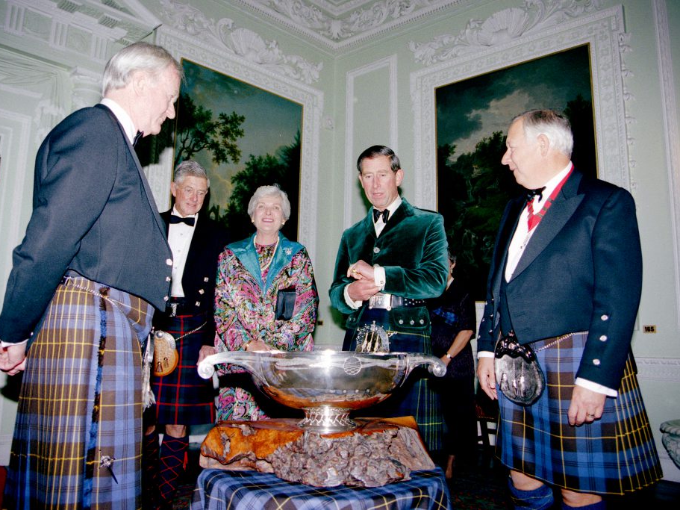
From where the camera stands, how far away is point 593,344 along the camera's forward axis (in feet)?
4.74

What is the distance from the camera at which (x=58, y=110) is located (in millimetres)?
3956

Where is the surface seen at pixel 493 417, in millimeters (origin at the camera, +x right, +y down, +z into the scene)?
(1351, 1423, 4283)

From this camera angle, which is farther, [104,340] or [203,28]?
[203,28]

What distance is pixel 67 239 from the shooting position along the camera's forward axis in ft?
4.31

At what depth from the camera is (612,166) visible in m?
4.32

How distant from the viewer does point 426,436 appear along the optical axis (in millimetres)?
2113

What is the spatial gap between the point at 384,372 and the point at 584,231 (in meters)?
0.82

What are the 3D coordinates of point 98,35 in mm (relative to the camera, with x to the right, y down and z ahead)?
(-1946, -1766, 3908)

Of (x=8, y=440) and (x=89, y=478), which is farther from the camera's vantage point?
(x=8, y=440)

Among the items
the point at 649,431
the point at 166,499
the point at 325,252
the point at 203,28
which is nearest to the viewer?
the point at 649,431

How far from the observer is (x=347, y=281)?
251 centimetres

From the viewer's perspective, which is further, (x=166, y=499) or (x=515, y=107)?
(x=515, y=107)

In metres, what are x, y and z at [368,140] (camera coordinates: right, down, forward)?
(0.36, -1.44, 6.12)

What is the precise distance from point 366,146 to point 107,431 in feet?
17.0

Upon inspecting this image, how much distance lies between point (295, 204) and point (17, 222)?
293 centimetres

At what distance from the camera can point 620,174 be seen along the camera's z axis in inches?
168

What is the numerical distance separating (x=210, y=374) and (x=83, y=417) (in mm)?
348

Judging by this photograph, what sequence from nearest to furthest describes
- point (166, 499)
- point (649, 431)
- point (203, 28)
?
point (649, 431) < point (166, 499) < point (203, 28)

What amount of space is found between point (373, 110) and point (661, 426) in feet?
14.6

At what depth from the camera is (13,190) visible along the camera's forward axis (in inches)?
154

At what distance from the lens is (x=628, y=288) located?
1471mm

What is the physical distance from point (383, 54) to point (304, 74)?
103cm
